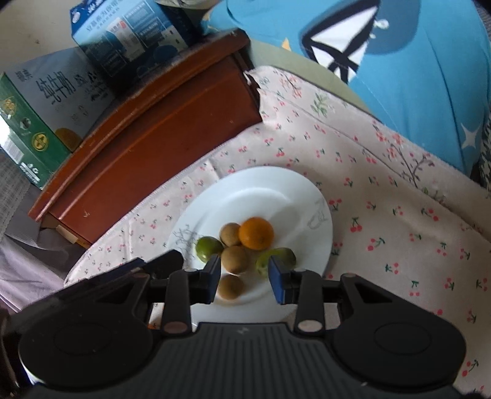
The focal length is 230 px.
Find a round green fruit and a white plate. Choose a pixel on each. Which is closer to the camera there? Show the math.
Round green fruit: pixel (209, 248), depth ~ 23.8 cm
White plate: pixel (276, 190), depth ~ 26.8 cm
Compare the depths: 23.8 < 26.8
Closer: round green fruit
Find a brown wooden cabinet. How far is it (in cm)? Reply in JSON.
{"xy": [147, 138], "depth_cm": 32.4}
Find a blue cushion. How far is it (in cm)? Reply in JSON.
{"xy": [414, 80], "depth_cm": 9.1}
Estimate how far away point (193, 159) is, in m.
0.384
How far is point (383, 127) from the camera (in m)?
0.143
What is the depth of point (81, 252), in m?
0.552
